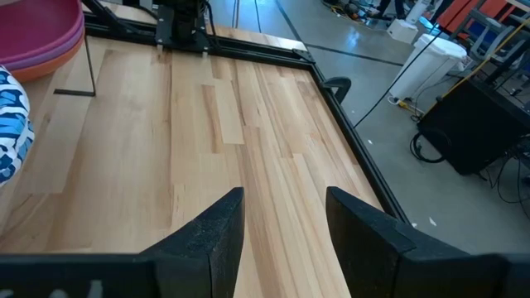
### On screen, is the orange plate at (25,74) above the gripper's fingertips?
yes

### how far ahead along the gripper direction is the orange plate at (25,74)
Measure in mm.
166

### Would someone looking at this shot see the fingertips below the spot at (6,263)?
no

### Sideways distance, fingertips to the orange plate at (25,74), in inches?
left: 9

